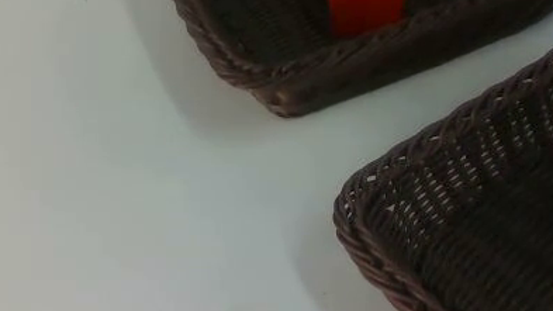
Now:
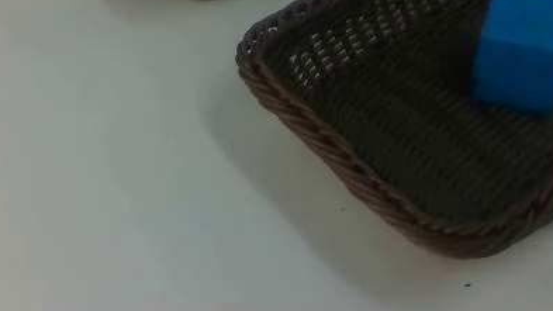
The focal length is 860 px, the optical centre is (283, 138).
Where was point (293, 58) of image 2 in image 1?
[392, 208]
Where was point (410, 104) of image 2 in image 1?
[519, 255]
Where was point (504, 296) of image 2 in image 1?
out of view
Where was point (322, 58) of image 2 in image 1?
[422, 203]
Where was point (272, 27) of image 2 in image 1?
[371, 176]
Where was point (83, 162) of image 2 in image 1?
out of view
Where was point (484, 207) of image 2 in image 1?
out of view
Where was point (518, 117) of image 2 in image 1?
out of view
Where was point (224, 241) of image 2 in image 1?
out of view
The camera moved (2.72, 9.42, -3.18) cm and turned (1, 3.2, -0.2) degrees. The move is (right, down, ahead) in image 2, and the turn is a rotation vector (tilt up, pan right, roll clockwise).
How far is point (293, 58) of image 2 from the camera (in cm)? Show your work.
Match in image 1: (392, 208)
Lens distortion: small
Corrected for the turn = (392, 208) rotated by (-1, -3.2, 0.2) degrees = (343, 223)
Shift in y = 223 - 58 = 165 px
Pixels from centre = 223 - 138 = 85 px
Depth = (focal length * move down - pixels from centre * move ahead) / shift = (860 * 9.42 - 85 * (-3.18)) / 165 = (8101.2 - (-270.3)) / 165 = 8371.5 / 165 = 50.7 cm
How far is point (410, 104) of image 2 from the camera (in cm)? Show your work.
Match in image 1: (519, 255)
Lens distortion: small
Corrected for the turn = (519, 255) rotated by (-1, -3.2, 0.2) degrees = (468, 269)
Shift in y = 269 - 104 = 165 px
Pixels from centre = 269 - 138 = 131 px
Depth = (focal length * move down - pixels from centre * move ahead) / shift = (860 * 9.42 - 131 * (-3.18)) / 165 = (8101.2 - (-416.58)) / 165 = 8517.78 / 165 = 51.6 cm
